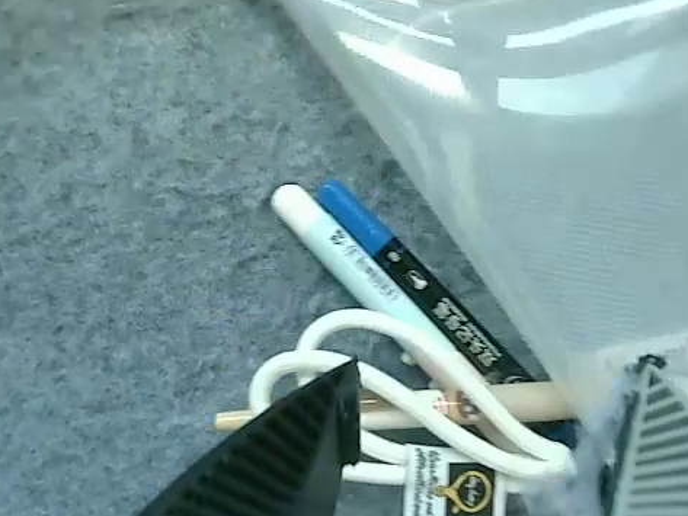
Determine whether point (671, 227) is positioned at a distance of less than 9 centimeters from the camera.
Nope.
The paper tag at pixel (451, 497) closer than point (149, 128)?
Yep.
how far away is the blue-capped black pen at pixel (415, 294) from the camera in this shot
Use cm.
19.7
Report the point-to-point distance between the paper tag at pixel (451, 497) and the wooden pencil at pixel (531, 401). Use cm.
3.6
Estimate the distance from the camera to point (650, 352). Use cm.
19.1
